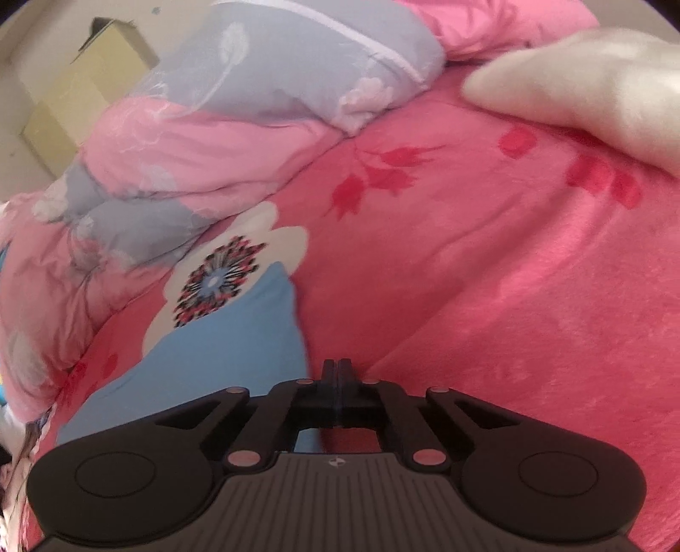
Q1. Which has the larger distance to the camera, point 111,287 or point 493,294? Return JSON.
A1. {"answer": "point 111,287"}

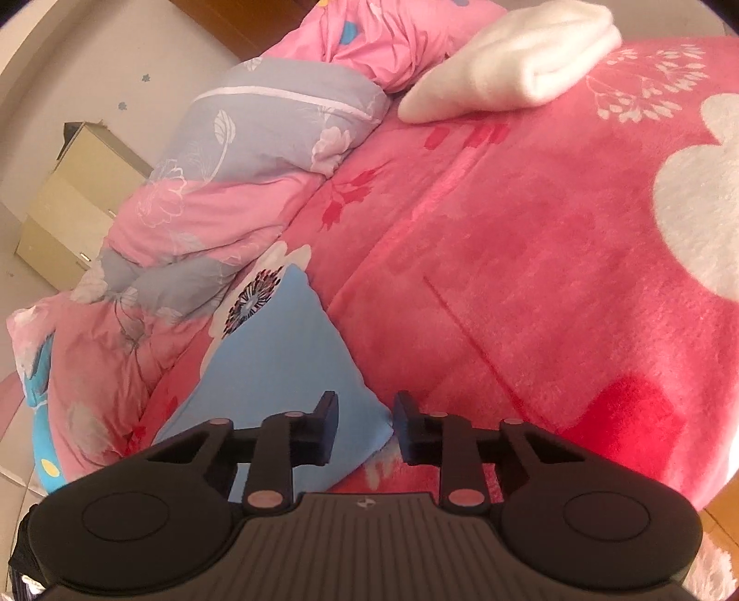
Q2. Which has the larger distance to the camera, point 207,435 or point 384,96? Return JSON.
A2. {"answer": "point 384,96"}

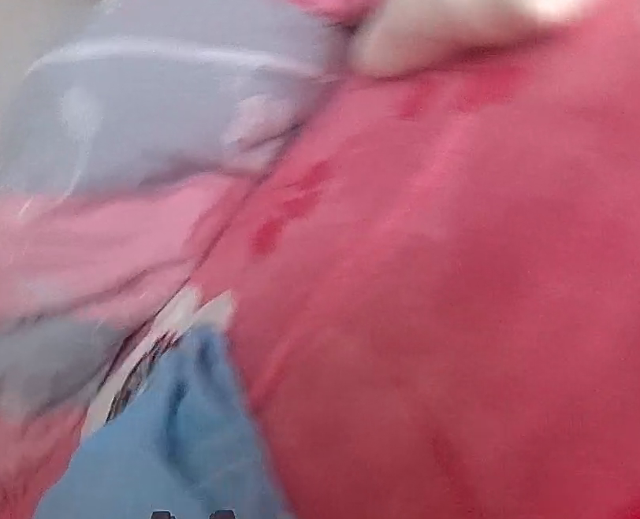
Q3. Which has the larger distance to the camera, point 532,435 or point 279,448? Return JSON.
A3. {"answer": "point 279,448"}

